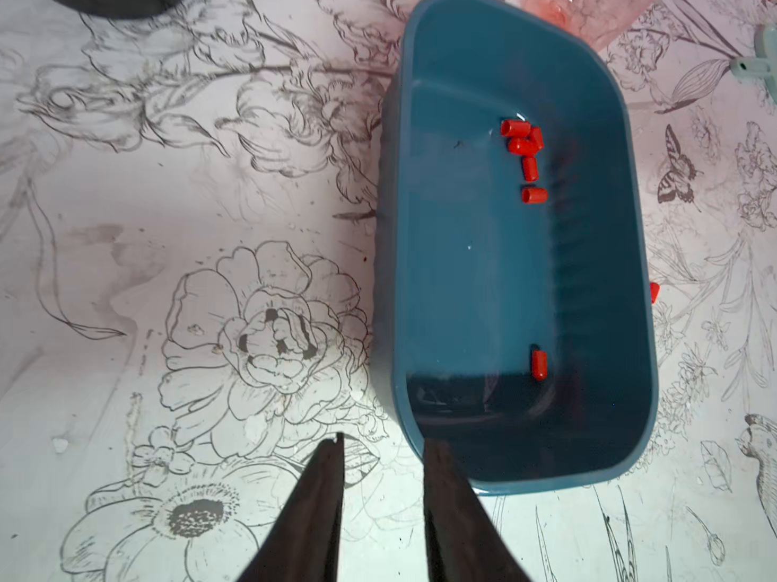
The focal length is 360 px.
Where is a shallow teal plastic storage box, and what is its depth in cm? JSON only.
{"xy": [500, 275], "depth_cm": 25.1}
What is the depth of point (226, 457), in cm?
17.4
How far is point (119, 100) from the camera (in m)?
0.184
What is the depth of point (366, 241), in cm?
22.0
